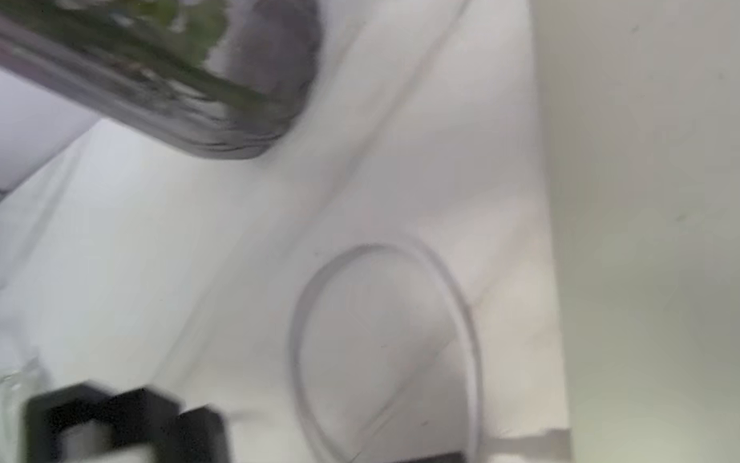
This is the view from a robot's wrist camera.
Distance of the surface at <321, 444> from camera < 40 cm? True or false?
true

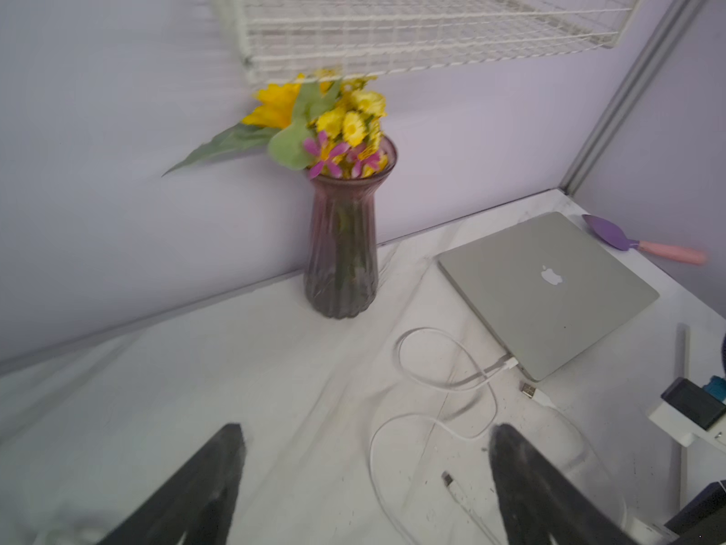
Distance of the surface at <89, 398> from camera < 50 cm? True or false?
true

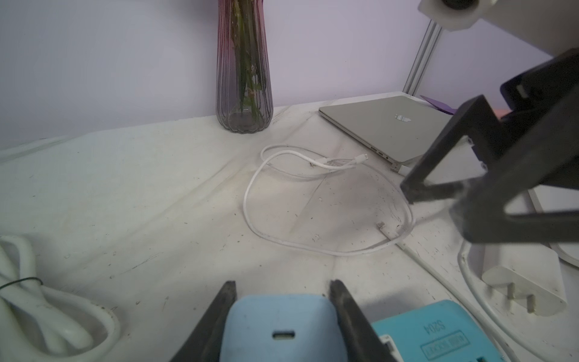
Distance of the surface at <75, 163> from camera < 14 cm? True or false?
false

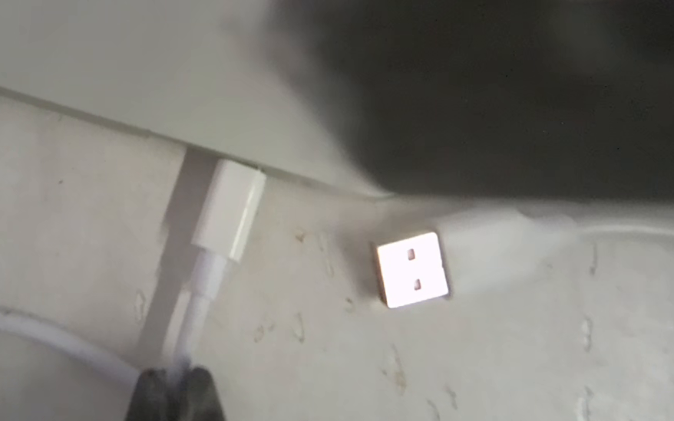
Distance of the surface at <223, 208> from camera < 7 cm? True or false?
false

